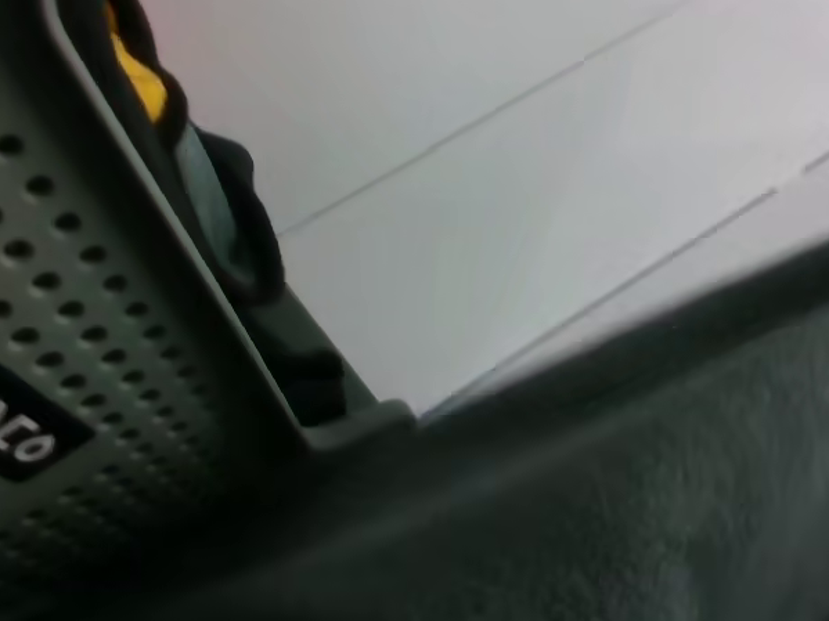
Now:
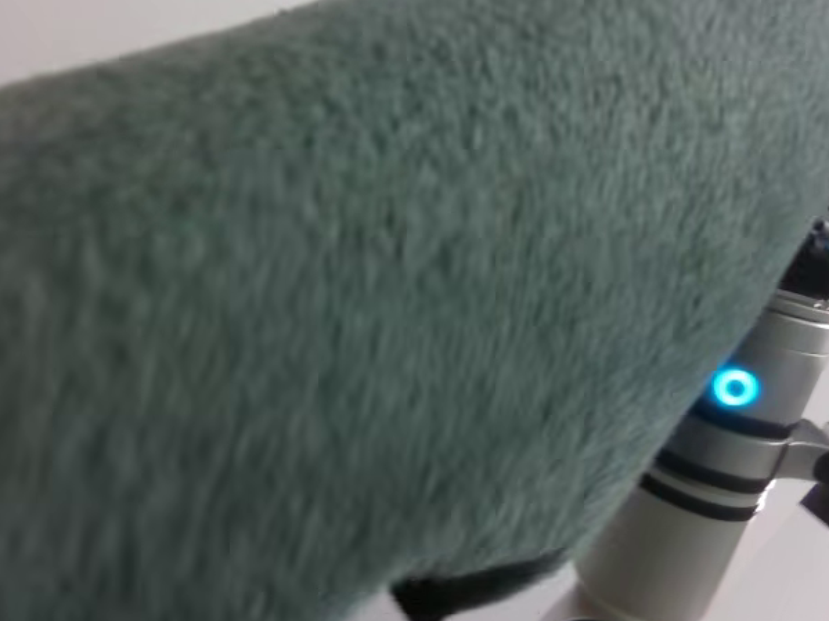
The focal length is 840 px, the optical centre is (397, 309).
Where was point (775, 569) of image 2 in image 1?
out of view
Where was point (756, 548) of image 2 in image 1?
out of view
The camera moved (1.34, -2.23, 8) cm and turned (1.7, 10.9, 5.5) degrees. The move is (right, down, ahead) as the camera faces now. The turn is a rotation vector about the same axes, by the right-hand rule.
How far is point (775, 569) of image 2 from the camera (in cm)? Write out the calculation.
Match in image 1: out of view, so can't triangulate
Depth ≈ 110.6 cm
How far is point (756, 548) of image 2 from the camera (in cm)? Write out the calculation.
Match in image 1: out of view, so can't triangulate
Depth ≈ 82.2 cm
